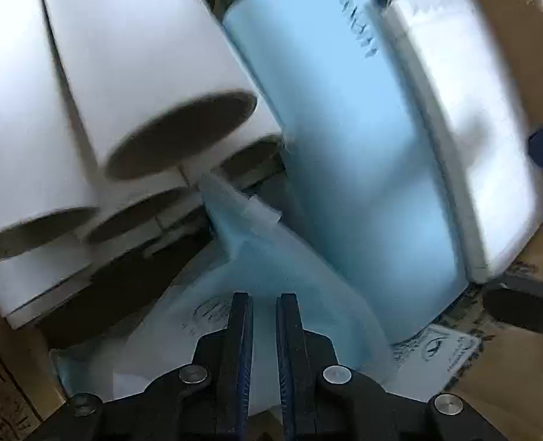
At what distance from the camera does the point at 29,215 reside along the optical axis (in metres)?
0.067

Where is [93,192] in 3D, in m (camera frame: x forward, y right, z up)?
(0.087, -0.046, 0.007)

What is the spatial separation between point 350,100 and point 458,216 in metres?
0.072

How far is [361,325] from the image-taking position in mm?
132

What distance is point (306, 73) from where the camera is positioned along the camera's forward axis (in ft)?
0.398

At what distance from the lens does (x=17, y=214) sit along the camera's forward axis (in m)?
0.066

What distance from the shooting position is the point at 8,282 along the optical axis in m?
0.097

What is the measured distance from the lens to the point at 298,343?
0.093m

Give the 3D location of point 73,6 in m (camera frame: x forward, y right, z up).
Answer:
(0.077, -0.056, 0.060)

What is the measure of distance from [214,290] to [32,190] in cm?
7.9

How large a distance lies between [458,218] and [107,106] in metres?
0.145

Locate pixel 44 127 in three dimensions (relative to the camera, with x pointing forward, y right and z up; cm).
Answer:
(7.4, -5.6, 2.3)

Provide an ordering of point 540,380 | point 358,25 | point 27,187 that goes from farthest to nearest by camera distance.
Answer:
point 358,25 > point 540,380 > point 27,187

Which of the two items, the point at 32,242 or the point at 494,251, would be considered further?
the point at 494,251

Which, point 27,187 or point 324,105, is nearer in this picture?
point 27,187

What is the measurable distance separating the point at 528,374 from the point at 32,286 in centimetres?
17.5

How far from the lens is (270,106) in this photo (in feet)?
0.424

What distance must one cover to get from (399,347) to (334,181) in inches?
3.32

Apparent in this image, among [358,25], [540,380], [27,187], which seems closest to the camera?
[27,187]

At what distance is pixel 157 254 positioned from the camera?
0.648 feet

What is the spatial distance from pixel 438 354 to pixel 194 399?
0.111 meters

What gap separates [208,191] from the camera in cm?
12.5

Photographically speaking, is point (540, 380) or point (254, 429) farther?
point (254, 429)
